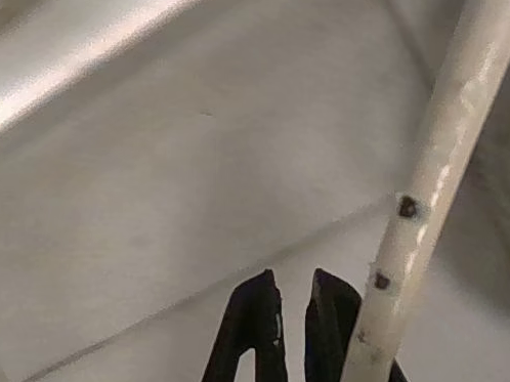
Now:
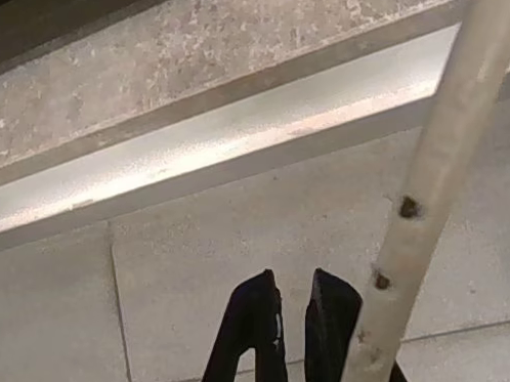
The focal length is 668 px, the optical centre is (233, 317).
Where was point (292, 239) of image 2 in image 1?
[117, 185]
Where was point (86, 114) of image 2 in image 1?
out of view
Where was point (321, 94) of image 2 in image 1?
[83, 18]
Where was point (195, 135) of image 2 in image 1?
out of view
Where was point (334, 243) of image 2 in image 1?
[163, 177]
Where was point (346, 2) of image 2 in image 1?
out of view
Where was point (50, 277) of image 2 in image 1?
out of view
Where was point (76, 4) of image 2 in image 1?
out of view
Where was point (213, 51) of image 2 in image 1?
out of view
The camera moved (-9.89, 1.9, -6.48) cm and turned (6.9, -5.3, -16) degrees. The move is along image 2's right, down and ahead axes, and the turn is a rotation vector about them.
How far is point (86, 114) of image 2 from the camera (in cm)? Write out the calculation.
Same point in image 1: out of view, so can't triangulate
Depth ≈ 62.3 cm
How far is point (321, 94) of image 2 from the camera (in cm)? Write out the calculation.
Same point in image 1: (83, 18)
Lens distortion: small
Corrected for the turn = (83, 18) rotated by (-6.9, 5.3, 16) degrees = (223, 92)
Parallax in x = 223 - 321 = -98 px
Pixels from centre = 223 - 233 = -10 px
Depth = (focal length × move right - pixels from centre × move ahead) / parallax = (668 × (-9.89) - (-10) × (-6.48)) / (-98) = (-6606.52 - 64.8) / (-98) = -6671.32 / (-98) = 68.1 cm
